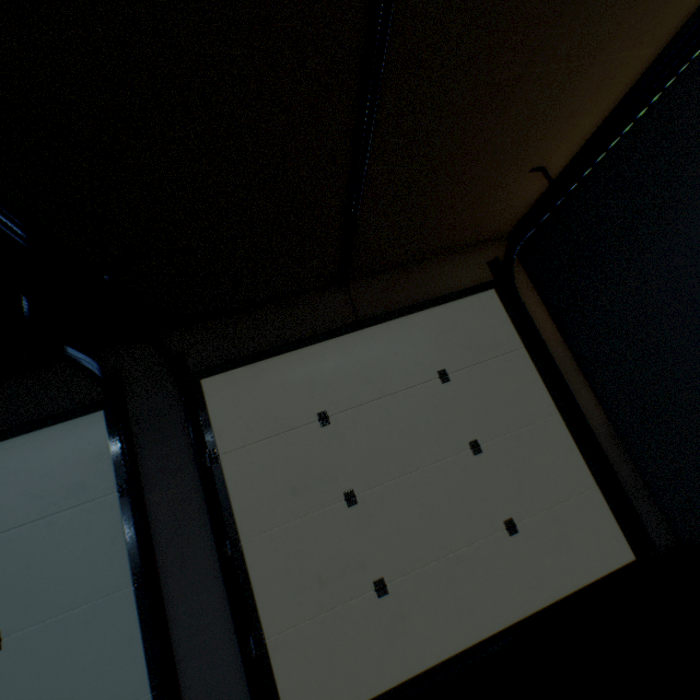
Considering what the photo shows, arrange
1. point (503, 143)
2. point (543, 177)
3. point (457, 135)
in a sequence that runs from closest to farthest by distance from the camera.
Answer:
point (457, 135)
point (503, 143)
point (543, 177)

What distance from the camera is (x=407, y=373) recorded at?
247 centimetres

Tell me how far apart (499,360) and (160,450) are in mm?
2382

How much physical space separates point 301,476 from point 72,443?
1.41m

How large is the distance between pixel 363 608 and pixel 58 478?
76.6 inches

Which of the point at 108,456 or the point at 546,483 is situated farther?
the point at 546,483

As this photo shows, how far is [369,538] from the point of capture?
83.7 inches

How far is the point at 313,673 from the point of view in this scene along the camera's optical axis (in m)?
1.90

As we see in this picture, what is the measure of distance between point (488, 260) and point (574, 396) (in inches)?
48.2

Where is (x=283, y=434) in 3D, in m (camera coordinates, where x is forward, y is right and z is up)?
(2.27, -0.43, -0.55)

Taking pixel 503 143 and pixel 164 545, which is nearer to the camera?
pixel 503 143

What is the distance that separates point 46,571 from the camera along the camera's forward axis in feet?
6.33

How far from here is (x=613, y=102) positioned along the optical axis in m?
1.83

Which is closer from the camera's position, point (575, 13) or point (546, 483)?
point (575, 13)

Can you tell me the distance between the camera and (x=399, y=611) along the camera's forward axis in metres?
2.02

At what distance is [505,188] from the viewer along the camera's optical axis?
7.36ft

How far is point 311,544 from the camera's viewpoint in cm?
209

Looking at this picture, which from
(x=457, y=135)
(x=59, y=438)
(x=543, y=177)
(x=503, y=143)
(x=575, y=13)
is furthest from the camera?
(x=543, y=177)

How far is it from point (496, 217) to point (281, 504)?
2.46 metres

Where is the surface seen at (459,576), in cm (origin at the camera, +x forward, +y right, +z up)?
(211, 66, -137)

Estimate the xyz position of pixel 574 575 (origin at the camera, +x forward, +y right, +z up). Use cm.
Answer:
(217, 139, -140)

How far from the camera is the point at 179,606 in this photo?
196cm

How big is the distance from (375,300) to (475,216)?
0.90 meters
